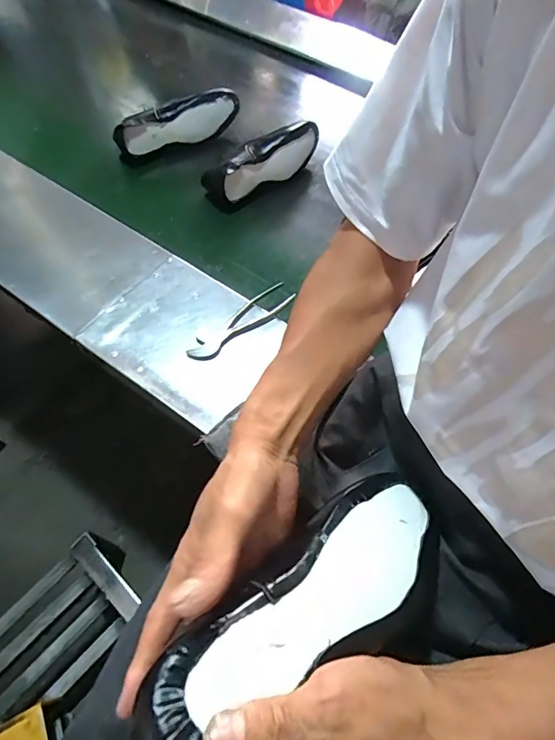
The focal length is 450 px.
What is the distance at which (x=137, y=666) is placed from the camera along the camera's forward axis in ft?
0.96

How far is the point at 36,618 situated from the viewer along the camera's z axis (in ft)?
3.10

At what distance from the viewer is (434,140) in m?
0.29

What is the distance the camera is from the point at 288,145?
90.6cm

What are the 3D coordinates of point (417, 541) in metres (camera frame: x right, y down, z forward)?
(0.110, 0.134, 0.358)

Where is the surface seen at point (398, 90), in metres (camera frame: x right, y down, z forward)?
(0.090, -0.207, 0.317)

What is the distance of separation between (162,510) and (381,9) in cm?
170.8

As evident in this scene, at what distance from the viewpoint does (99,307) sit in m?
0.74

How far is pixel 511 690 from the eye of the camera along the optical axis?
10.80 inches

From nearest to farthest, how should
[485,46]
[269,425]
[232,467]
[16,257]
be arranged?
[485,46]
[232,467]
[269,425]
[16,257]

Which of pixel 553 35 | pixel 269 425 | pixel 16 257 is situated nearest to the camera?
pixel 553 35

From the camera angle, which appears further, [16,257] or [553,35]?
[16,257]

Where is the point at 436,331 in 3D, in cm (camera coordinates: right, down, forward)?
(11.5, -2.8, 31.8)

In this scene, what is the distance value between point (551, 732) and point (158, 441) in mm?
1306

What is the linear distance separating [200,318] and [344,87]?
1.01m

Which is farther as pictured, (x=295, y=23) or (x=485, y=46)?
(x=295, y=23)

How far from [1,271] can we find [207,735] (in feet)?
2.61

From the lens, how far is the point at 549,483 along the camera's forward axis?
277 millimetres

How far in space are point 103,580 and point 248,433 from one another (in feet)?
2.61

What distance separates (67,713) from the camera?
0.84m

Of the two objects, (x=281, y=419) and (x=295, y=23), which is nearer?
(x=281, y=419)

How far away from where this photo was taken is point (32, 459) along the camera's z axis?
135.7 centimetres

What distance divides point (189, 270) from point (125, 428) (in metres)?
0.83
